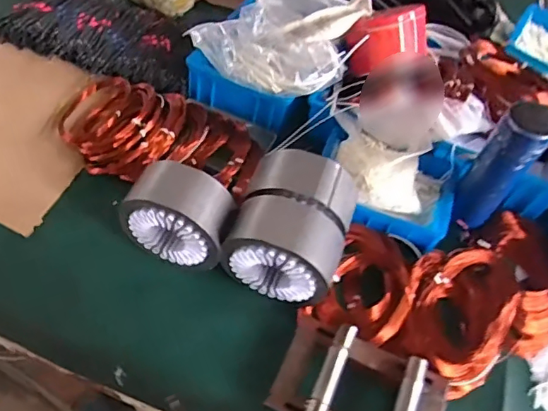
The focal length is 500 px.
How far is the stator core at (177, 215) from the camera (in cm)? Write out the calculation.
Opposite edges: (118, 207), (220, 242)
Physical span ~ 14.9 cm
Span in the image = sqrt((220 - 118)**2 + (242 - 207)**2) = 108 px
Distance from the camera = focal length * physical span / span in the image = 500 * 14.9 / 108 = 69.0 cm
